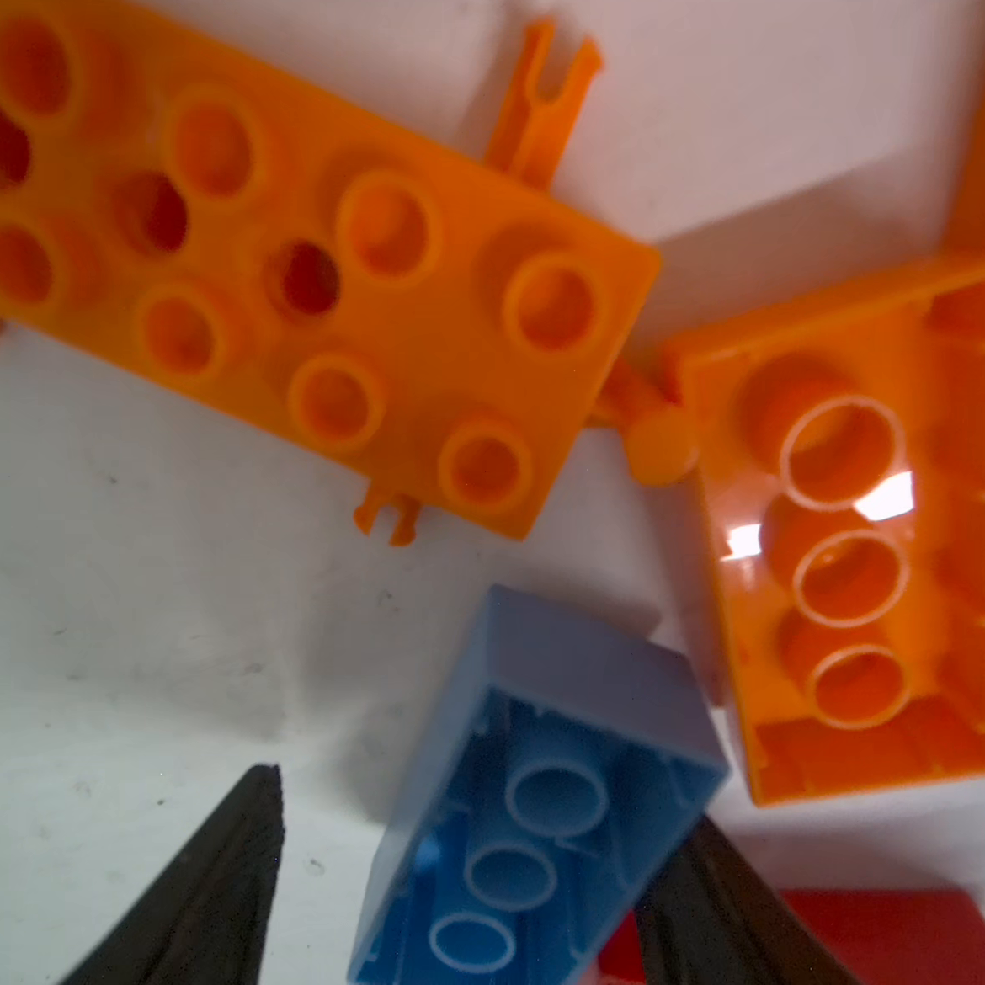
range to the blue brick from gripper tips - 24 millimeters.
